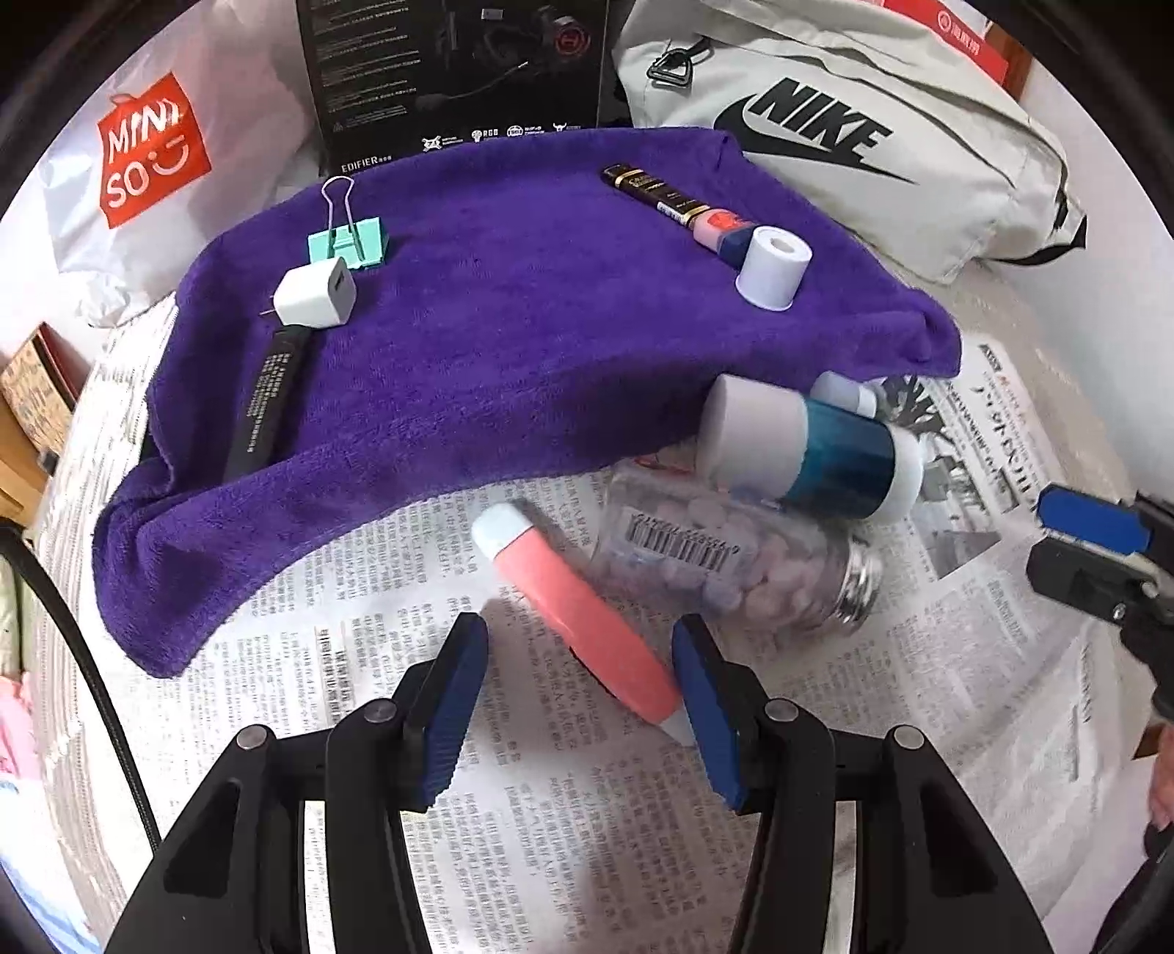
**To start with the rightmost of the two items in the image, which should the arm pick up, the white charger or the dark tube at (661,195)?**
the dark tube

**Want the binder clip closer to the image centre? Push it from which side, right or left?**
left

**Would shifting the white charger to the right, in the camera's view, reduce its clearance from the dark tube at (661,195)?**
yes

